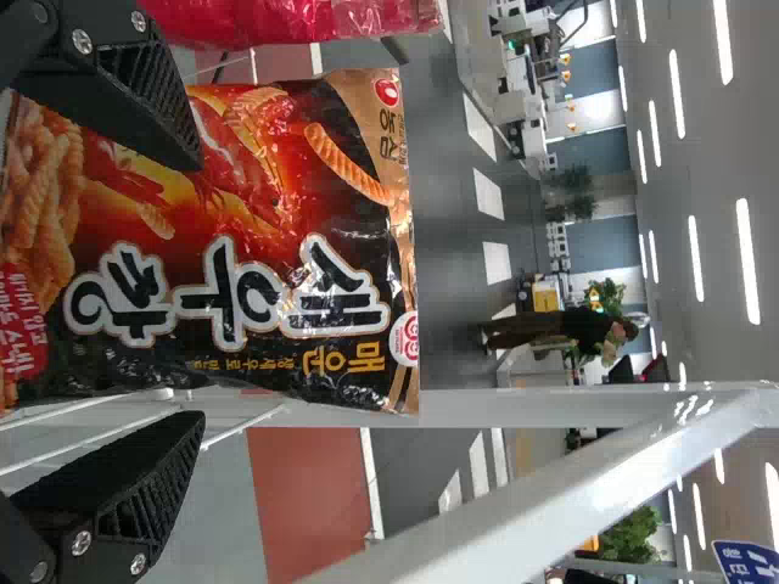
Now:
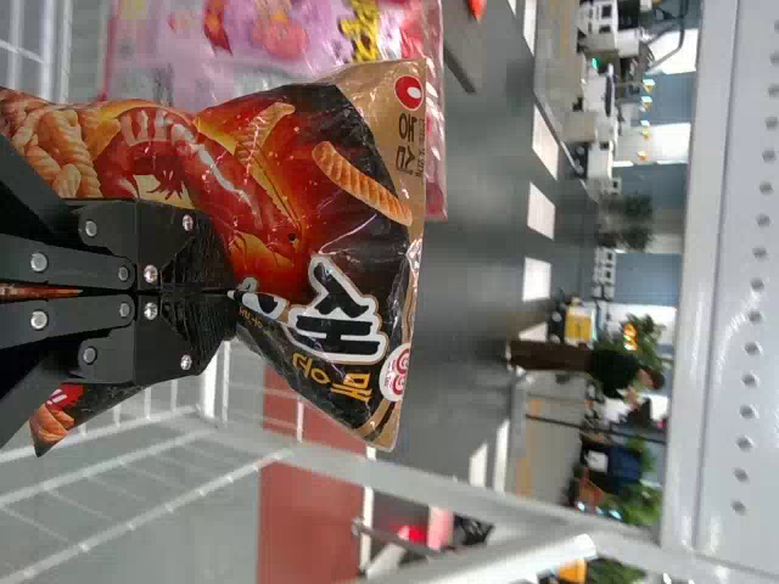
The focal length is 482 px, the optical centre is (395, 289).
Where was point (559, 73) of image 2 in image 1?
[479, 59]
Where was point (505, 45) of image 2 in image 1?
[424, 36]
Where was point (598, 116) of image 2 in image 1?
[524, 95]
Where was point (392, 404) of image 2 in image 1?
moved
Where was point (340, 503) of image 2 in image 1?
[346, 520]
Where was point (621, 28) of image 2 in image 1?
[529, 9]
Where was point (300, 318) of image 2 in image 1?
moved
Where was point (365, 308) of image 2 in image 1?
moved
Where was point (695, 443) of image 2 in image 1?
out of view
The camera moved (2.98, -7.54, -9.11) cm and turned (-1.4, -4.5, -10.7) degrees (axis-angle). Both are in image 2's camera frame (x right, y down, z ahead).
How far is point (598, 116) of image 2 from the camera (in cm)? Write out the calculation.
In image 1: (524, 95)
Lens distortion: small
With the camera's turn undone = (524, 95) rotated by (1.4, 4.5, 10.7) degrees = (603, 108)
Parallax in y = 108 - 116 = -8 px, too small to triangulate
Depth by eye ≈ 721.4 cm
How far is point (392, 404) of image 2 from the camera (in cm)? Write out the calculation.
In image 1: it moved, so can't triangulate
Depth by eye ≈ 19.4 cm
